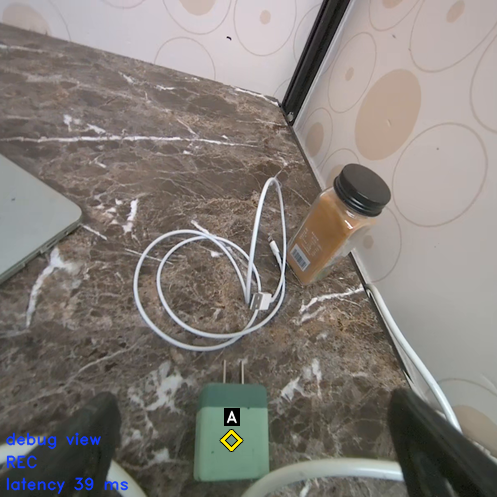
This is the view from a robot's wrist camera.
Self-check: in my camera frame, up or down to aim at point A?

down

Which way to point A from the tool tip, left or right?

left

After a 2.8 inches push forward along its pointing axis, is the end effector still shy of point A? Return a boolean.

false

